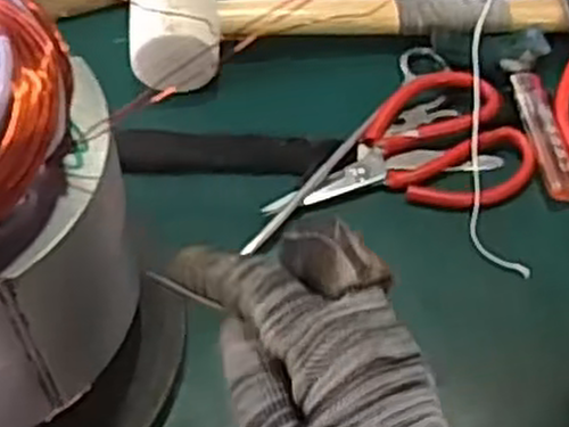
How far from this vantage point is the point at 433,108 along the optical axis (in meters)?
0.536

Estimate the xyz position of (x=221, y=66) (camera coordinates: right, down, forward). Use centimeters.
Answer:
(-3.9, -9.3, 55.7)

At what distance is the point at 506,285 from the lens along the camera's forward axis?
0.469 m

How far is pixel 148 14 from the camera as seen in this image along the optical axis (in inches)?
21.04

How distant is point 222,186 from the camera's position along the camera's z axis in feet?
1.615

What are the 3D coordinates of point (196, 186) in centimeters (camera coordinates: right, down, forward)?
(-4.8, -1.5, 48.8)

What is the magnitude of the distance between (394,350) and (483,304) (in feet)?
0.675

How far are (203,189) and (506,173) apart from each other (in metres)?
0.176

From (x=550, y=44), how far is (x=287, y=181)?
201 mm

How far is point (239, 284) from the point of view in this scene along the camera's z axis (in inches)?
11.52

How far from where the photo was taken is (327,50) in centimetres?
57.4

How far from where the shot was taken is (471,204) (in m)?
0.486

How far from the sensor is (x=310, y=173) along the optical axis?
1.651 feet

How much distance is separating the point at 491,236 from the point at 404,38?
0.529ft

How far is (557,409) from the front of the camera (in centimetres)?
44.3

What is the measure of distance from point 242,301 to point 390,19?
0.318 m

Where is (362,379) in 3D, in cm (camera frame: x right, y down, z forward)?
(2.4, 5.0, 26.3)

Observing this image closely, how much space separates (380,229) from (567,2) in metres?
0.208
